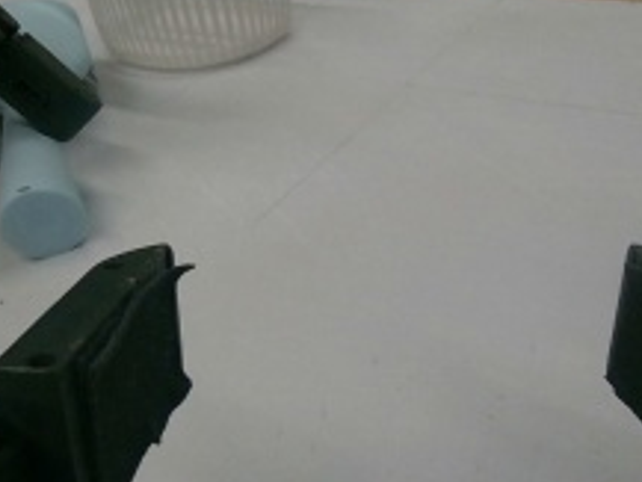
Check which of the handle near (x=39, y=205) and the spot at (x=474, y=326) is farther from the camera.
the handle near (x=39, y=205)
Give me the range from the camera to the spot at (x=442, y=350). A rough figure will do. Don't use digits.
eighteen centimetres
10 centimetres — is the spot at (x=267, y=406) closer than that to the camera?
no
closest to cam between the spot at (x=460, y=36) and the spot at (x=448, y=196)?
the spot at (x=448, y=196)
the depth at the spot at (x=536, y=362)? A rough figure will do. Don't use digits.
eighteen centimetres
